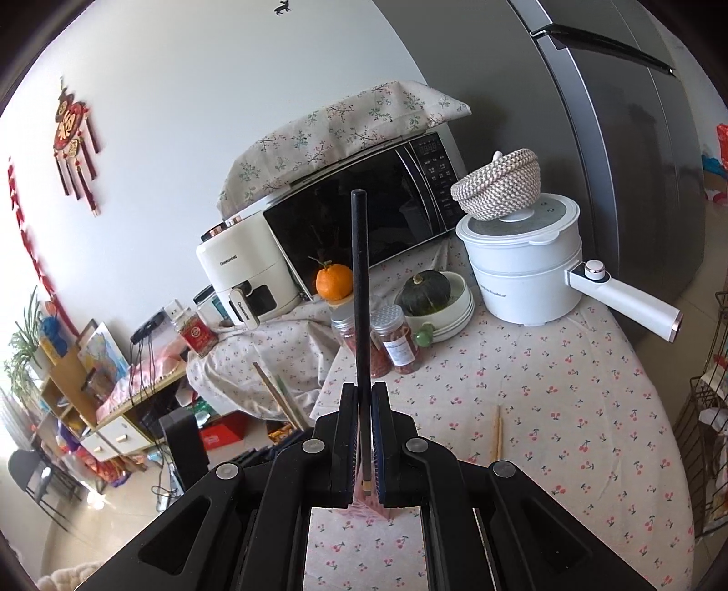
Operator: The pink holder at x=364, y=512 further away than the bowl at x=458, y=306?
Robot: nope
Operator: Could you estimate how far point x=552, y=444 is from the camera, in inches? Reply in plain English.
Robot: Point x=552, y=444 has a depth from the camera of 10.6 in.
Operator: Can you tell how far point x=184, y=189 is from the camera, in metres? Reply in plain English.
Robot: The distance from the camera to point x=184, y=189 is 0.771 m.
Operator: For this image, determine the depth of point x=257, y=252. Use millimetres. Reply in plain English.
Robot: The distance between the lens and point x=257, y=252 is 680 mm.
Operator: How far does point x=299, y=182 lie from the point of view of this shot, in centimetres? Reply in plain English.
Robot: Looking through the camera, point x=299, y=182 is about 55.0 cm away.
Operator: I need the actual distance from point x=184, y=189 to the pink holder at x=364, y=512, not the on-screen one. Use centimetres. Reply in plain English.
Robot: distance from point x=184, y=189 to the pink holder at x=364, y=512 is roughly 107.4 cm
